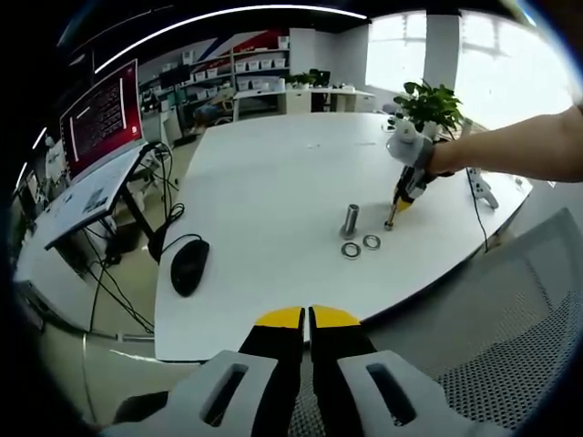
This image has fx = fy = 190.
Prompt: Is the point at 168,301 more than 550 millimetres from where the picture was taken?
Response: No

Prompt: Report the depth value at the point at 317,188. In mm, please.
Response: I'd say 477 millimetres.

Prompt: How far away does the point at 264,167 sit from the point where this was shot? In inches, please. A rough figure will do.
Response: 22 inches, roughly.

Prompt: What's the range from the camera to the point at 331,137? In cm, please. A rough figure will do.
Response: Estimated at 76 centimetres.

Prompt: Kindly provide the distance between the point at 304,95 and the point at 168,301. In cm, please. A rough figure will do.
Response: Around 308 centimetres, point to point.

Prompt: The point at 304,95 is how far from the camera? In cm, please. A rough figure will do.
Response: The point at 304,95 sits about 251 centimetres away.

